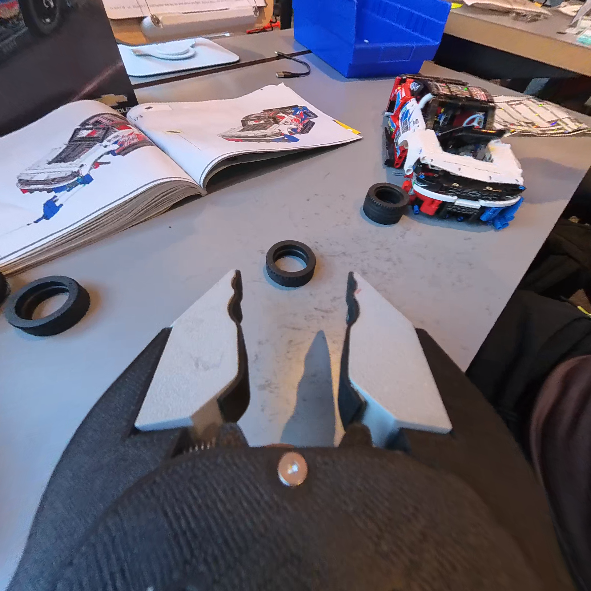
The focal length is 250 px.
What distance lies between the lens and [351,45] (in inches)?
17.61

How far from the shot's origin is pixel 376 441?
68 millimetres

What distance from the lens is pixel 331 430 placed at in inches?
6.06

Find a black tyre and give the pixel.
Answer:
(290,263)

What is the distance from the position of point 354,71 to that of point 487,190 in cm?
42.3

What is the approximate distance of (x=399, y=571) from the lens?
38 mm

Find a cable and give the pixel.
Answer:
[293,74]

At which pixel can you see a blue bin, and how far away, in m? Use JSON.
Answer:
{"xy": [367, 35], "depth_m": 0.638}

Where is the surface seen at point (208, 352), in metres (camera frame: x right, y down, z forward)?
(-0.028, 0.019, 0.081)

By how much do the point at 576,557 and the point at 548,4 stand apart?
3.474 ft

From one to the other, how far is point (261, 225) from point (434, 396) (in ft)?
0.716

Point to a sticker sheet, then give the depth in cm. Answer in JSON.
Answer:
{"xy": [537, 118], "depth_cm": 44.8}

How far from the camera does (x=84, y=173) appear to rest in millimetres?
234

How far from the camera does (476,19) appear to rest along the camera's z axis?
0.510 metres

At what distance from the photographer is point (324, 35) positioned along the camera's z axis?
20.02 inches

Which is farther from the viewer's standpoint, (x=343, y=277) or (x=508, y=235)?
(x=508, y=235)

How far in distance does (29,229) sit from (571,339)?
1.909 ft

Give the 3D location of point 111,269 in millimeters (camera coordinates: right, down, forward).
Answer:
(-153, -22, 206)

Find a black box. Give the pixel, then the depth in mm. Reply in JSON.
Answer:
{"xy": [48, 48], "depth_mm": 262}

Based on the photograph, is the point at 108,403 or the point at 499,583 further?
the point at 108,403

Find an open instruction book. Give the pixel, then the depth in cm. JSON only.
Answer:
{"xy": [160, 153], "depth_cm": 26.1}

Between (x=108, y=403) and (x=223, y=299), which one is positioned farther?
(x=223, y=299)

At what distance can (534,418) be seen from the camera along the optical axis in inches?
9.77
